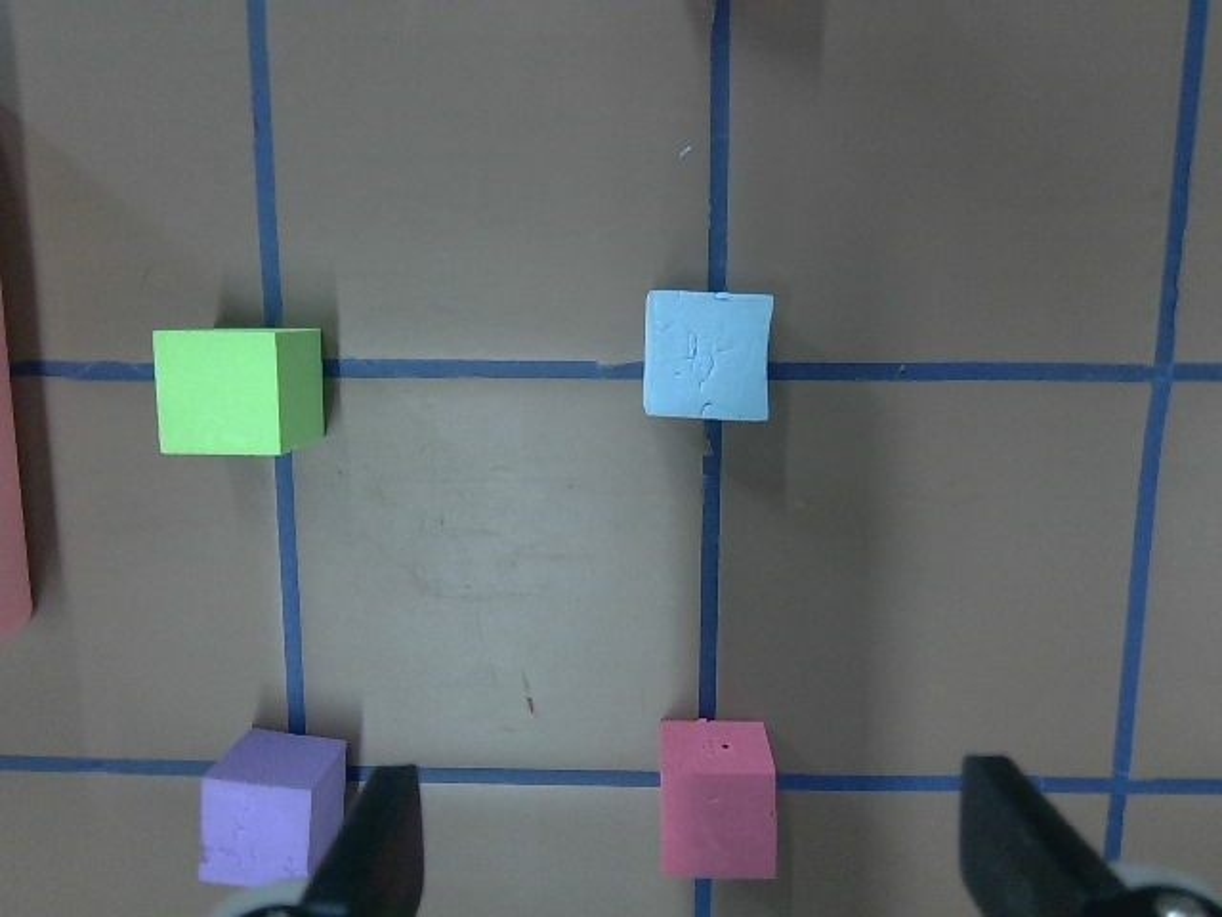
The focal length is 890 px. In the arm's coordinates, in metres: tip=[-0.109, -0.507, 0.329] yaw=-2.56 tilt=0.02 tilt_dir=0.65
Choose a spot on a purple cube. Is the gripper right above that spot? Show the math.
Purple cube: pixel (273, 793)
Spot straight below the gripper: (655, 495)
Error right in the image ≈ -0.202 m
Error up in the image ≈ -0.146 m
Image right, in the arm's axes = (cos(yaw), sin(yaw)) = (cos(-2.56), sin(-2.56)) = (-0.836, -0.549)
Image up, in the arm's axes = (-sin(yaw), cos(yaw)) = (0.549, -0.836)
Move = error right × image right + error up × image up = -0.202 × (-0.836, -0.549) + (-0.146) × (0.549, -0.836) = (0.089, 0.233) m
Target = tip + move = (-0.109, -0.507) + (0.089, 0.233) = (-0.020, -0.274) m
Length of the move = √(0.089² + 0.233²) = 0.249 m
Lined up (within 0.02 m)? 0.249 ≥ 0.02, so no
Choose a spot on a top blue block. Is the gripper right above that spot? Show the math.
Top blue block: pixel (707, 339)
Spot straight below the gripper: (655, 495)
Error right in the image ≈ 0.024 m
Error up in the image ≈ 0.084 m
Image right, in the arm's axes = (cos(yaw), sin(yaw)) = (cos(-2.56), sin(-2.56)) = (-0.836, -0.549)
Image up, in the arm's axes = (-sin(yaw), cos(yaw)) = (0.549, -0.836)
Move = error right × image right + error up × image up = 0.024 × (-0.836, -0.549) + 0.084 × (0.549, -0.836) = (0.026, -0.083) m
Target = tip + move = (-0.109, -0.507) + (0.026, -0.083) = (-0.083, -0.590) m
Length of the move = √(0.026² + (-0.083)²) = 0.087 m
Lined up (within 0.02 m)? 0.087 ≥ 0.02, so no
